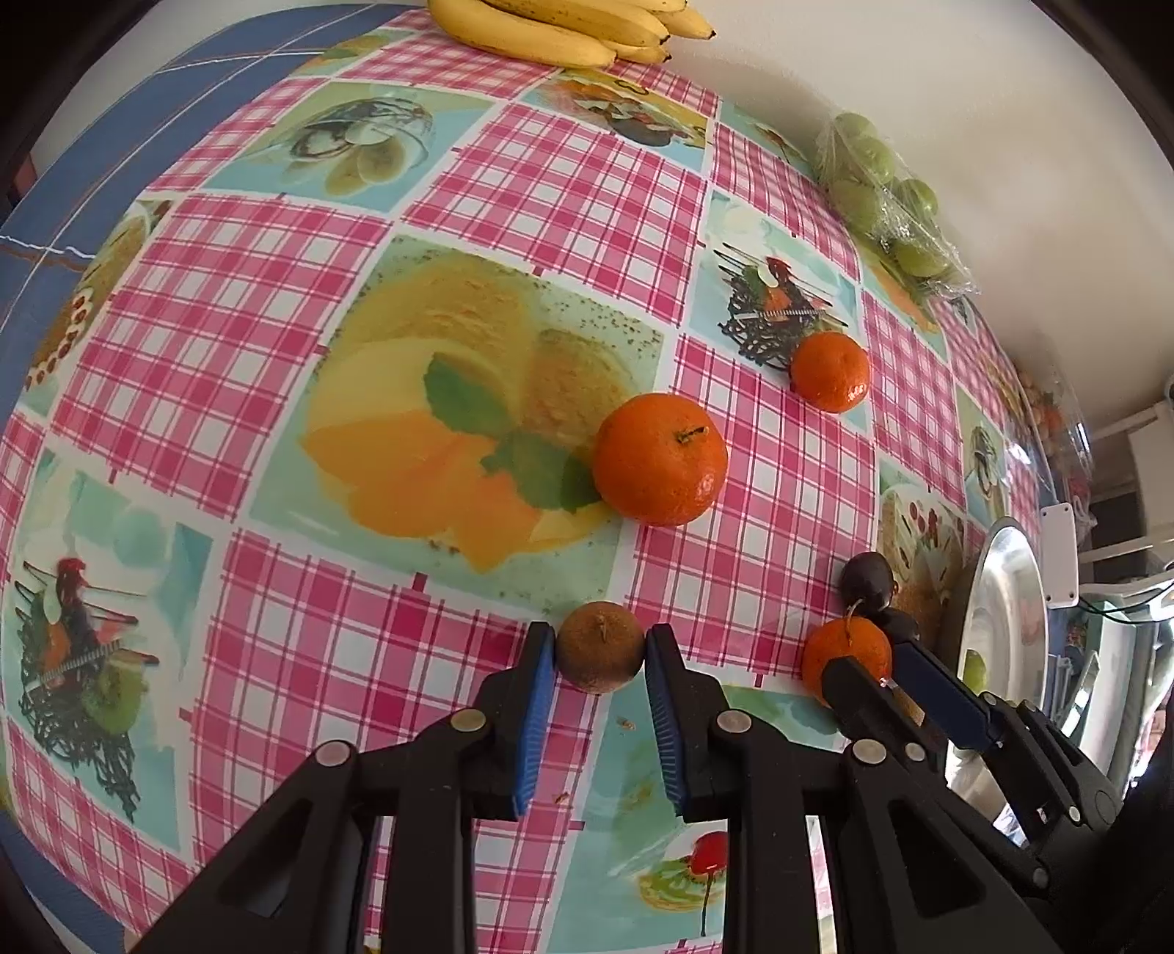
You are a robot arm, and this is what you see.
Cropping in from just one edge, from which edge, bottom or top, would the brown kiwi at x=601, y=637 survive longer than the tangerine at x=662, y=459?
top
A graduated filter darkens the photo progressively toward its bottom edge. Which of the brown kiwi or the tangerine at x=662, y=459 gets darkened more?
the brown kiwi
